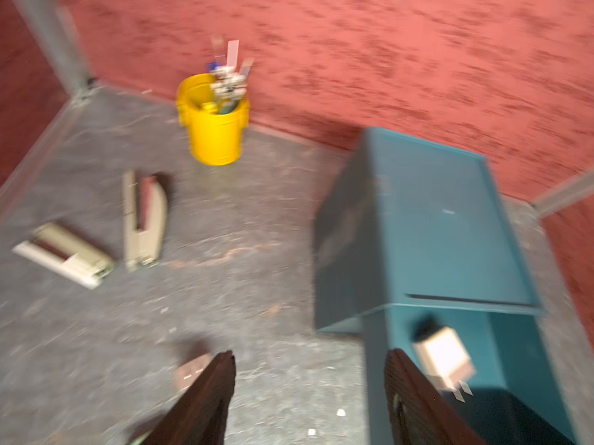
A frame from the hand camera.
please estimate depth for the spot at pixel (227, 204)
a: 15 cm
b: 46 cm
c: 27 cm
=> b
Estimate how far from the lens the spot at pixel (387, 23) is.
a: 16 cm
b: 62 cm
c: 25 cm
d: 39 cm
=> d
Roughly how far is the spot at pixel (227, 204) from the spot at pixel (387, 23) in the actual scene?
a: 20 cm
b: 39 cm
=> b
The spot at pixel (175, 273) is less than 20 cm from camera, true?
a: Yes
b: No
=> b
